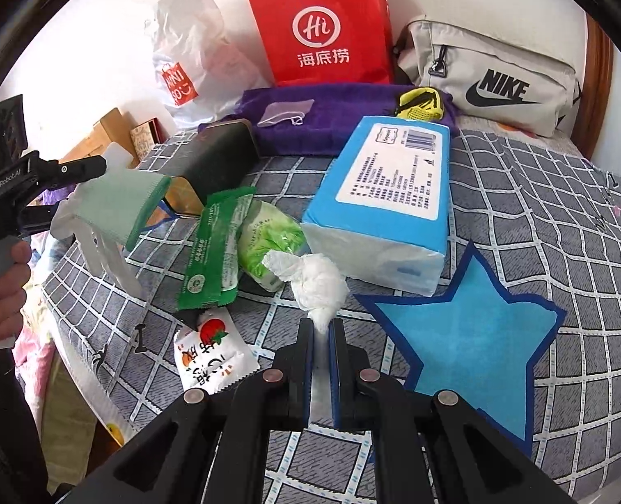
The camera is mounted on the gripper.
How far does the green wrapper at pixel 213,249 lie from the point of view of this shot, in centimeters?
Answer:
19.4 centimeters
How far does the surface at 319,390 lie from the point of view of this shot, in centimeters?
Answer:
10.1 centimeters
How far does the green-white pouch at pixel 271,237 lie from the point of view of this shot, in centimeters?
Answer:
19.1 centimeters
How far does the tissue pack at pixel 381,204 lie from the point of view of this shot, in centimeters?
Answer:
14.6 centimeters
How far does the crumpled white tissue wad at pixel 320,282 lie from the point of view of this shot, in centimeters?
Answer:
12.5 centimeters
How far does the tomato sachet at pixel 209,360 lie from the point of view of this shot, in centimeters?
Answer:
15.9 centimeters
